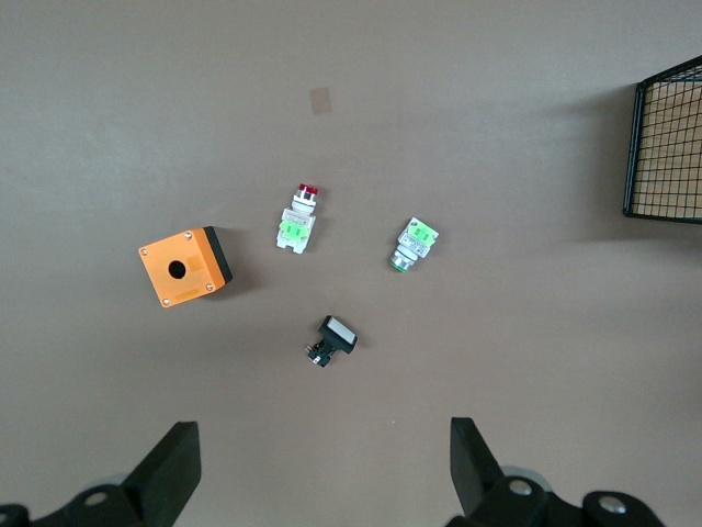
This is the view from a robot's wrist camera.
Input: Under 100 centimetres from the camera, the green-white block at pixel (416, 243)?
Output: yes
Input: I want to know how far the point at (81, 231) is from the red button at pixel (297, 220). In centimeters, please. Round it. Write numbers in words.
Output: thirty centimetres
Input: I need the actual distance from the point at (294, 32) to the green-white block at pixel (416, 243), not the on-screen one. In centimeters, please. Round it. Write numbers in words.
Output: twenty-nine centimetres
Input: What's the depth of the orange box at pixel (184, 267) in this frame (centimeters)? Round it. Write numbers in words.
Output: fifty-one centimetres
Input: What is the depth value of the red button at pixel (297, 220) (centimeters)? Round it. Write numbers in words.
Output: fifty-two centimetres
